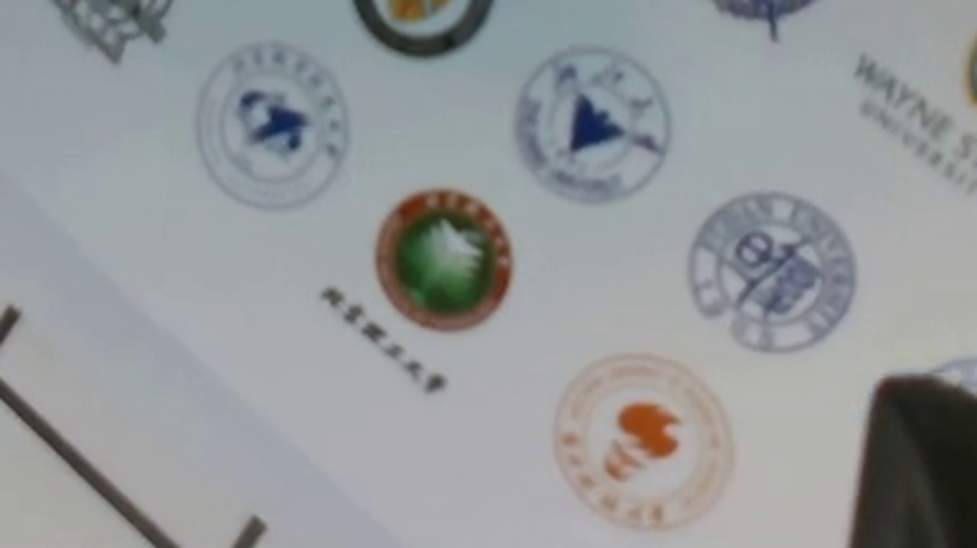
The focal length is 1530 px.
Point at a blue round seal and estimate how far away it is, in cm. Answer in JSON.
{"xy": [775, 262], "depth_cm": 17.4}
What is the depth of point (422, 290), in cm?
18.8
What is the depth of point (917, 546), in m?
0.102
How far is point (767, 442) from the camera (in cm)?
17.4
